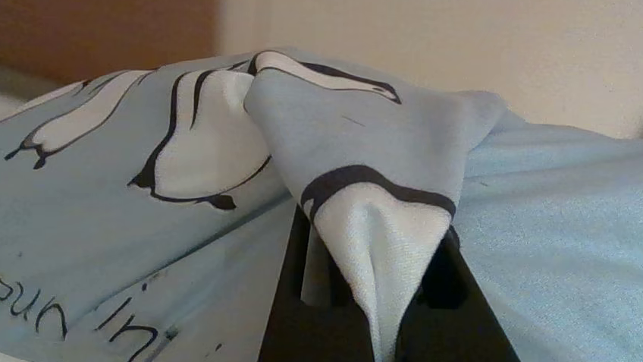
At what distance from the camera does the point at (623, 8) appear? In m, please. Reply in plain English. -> It's 0.556 m away.
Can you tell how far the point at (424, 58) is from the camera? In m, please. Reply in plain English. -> 0.645 m or so.
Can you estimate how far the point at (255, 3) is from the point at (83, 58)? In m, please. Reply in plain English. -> It's about 0.294 m.
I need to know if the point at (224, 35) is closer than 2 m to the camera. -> yes
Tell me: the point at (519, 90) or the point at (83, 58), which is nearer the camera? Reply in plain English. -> The point at (519, 90) is closer.
